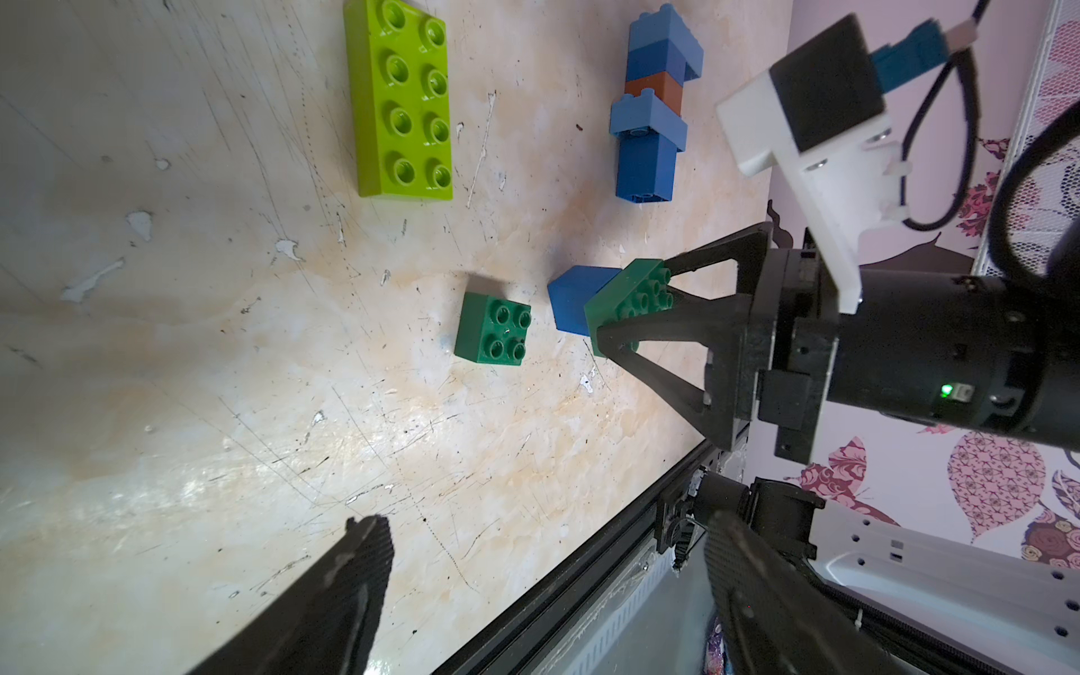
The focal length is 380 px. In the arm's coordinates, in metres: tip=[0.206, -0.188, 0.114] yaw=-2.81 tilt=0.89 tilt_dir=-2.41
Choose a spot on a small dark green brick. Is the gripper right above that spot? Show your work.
Small dark green brick: at (493, 327)
Where the gripper would land: (364, 422)
Offset right in the image ~ 0.057 m
Offset up in the image ~ 0.033 m
Image right, in the arm's axes = (cos(yaw), sin(yaw)) = (cos(-2.81), sin(-2.81)) = (-0.946, -0.326)
Image up, in the arm's axes = (-sin(yaw), cos(yaw)) = (0.326, -0.946)
Move = offset right * image right + offset up * image up = 0.057 * (-0.946, -0.326) + 0.033 * (0.326, -0.946) = (-0.043, -0.050) m
Goal = tip + move = (0.206, -0.188) + (-0.043, -0.050) = (0.163, -0.238) m
Length of the move = sqrt((-0.043)**2 + (-0.050)**2) = 0.066 m
Lined up (within 0.02 m)? 0.066 >= 0.02, so no
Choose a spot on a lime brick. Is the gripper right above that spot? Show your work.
Lime brick: at (395, 38)
Where the gripper would land: (364, 422)
Offset right in the image ~ 0.011 m
Offset up in the image ~ 0.138 m
Image right, in the arm's axes = (cos(yaw), sin(yaw)) = (cos(-2.81), sin(-2.81)) = (-0.946, -0.326)
Image up, in the arm's axes = (-sin(yaw), cos(yaw)) = (0.326, -0.946)
Move = offset right * image right + offset up * image up = 0.011 * (-0.946, -0.326) + 0.138 * (0.326, -0.946) = (0.035, -0.134) m
Goal = tip + move = (0.206, -0.188) + (0.035, -0.134) = (0.241, -0.322) m
Length of the move = sqrt(0.035**2 + (-0.134)**2) = 0.138 m
Lined up (within 0.02 m)? 0.138 >= 0.02, so no
